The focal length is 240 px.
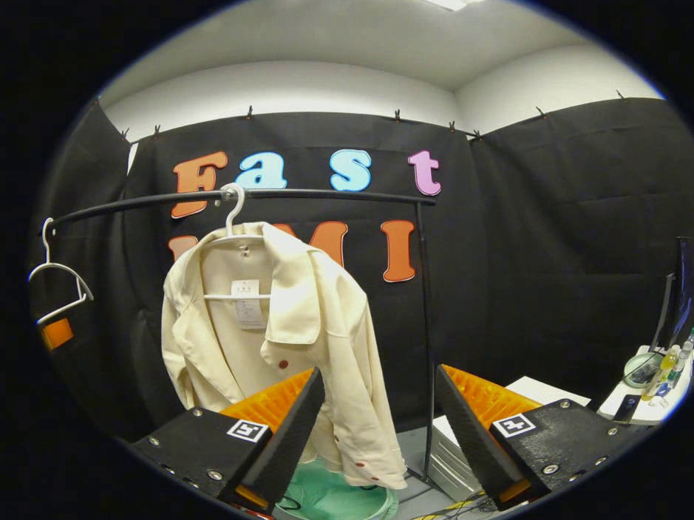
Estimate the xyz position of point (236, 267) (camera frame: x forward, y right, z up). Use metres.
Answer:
(0.355, -0.180, -0.012)

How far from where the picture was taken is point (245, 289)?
0.346 metres

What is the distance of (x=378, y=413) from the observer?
0.991 ft

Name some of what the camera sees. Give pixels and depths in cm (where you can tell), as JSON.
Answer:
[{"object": "black rail", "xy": [313, 194], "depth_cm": 41.5}, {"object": "white hanger", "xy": [230, 234]}, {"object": "dark monitor", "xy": [672, 303]}]

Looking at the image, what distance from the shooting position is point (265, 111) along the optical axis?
0.991 meters

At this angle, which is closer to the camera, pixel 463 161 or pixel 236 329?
pixel 236 329

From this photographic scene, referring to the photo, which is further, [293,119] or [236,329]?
[293,119]

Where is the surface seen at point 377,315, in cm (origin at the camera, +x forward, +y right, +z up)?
(109.4, 14.2, -30.0)

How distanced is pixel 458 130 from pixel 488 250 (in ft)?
2.989

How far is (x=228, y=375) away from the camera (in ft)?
1.119

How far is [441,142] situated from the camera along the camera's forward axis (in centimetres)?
114.7

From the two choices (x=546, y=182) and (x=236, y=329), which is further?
(x=546, y=182)

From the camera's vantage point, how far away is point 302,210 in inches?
39.31

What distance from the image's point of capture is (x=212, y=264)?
1.166 ft

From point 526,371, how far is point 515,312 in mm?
450

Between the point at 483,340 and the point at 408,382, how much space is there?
583 millimetres

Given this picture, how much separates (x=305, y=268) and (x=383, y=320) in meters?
0.907

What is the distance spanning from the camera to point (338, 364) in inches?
10.64
